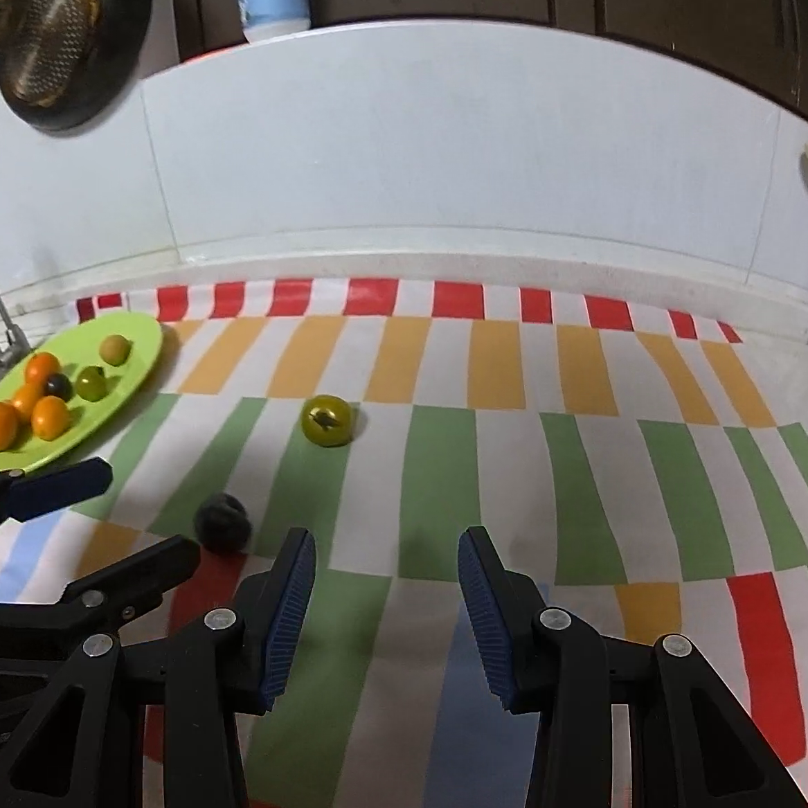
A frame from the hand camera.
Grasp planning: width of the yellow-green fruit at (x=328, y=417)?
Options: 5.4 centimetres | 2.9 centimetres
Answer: 2.9 centimetres
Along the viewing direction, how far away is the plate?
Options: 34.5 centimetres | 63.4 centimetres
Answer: 34.5 centimetres
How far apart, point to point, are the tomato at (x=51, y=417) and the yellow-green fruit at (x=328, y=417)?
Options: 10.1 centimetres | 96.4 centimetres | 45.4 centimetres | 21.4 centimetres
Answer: 21.4 centimetres
